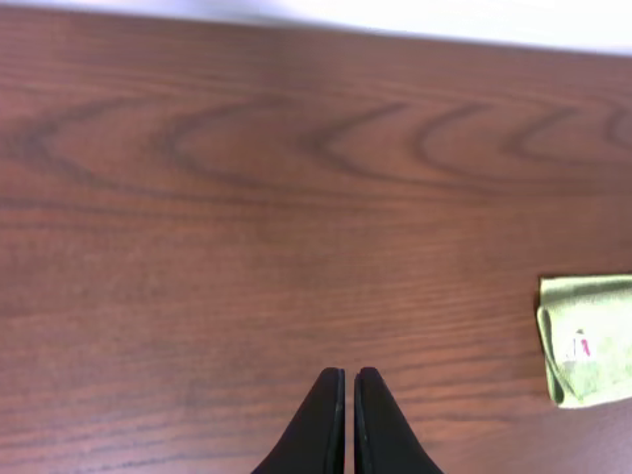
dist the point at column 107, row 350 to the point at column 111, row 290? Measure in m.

Roughly 0.039 m

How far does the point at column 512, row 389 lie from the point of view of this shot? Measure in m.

Roughly 0.354 m

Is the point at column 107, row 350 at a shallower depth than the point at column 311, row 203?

Yes

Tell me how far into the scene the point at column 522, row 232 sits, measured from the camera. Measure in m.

Roughly 0.385 m

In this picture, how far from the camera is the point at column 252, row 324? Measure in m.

Roughly 0.310 m

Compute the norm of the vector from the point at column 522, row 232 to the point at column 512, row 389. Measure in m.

Roughly 0.140 m

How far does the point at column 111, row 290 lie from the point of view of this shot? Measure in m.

Roughly 0.291 m

